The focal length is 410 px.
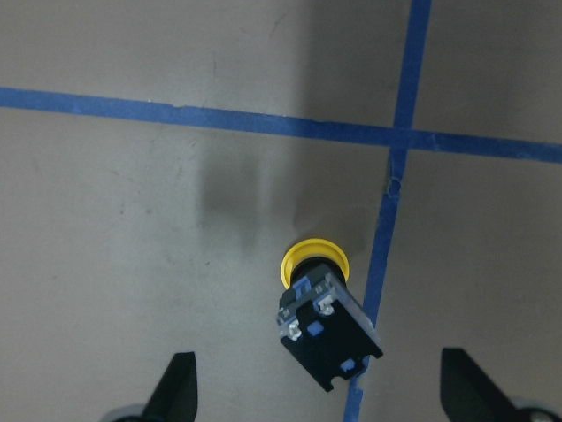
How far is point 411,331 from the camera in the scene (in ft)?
0.82

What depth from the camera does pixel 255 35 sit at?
0.671 feet

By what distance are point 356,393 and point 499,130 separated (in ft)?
0.59

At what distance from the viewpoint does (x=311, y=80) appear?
21.1 centimetres

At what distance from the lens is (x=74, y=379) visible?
0.26m

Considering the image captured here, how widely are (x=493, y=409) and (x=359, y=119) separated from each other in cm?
14.8

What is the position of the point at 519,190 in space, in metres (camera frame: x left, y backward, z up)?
(-0.133, -0.228, 0.011)

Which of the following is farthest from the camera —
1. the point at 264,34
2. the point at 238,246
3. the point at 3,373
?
the point at 3,373

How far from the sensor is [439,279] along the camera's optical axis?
0.24 meters

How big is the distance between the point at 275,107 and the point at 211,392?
0.593ft

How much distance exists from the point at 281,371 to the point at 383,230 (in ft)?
0.36

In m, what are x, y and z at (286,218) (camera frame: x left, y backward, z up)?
(-0.003, -0.230, -0.004)

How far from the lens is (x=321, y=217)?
0.23m

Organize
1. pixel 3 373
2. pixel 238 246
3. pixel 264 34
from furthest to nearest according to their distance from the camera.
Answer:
pixel 3 373
pixel 238 246
pixel 264 34

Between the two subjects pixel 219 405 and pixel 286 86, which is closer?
pixel 286 86

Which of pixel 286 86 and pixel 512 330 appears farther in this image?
pixel 512 330

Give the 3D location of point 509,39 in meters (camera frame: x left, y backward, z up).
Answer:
(-0.115, -0.206, 0.087)

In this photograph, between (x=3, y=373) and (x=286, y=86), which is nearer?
(x=286, y=86)

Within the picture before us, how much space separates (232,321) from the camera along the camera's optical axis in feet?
0.81

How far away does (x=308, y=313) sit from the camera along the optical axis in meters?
0.17

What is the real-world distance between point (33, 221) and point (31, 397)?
0.12m

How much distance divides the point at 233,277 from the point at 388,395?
0.13 metres

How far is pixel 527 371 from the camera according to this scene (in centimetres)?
26.1
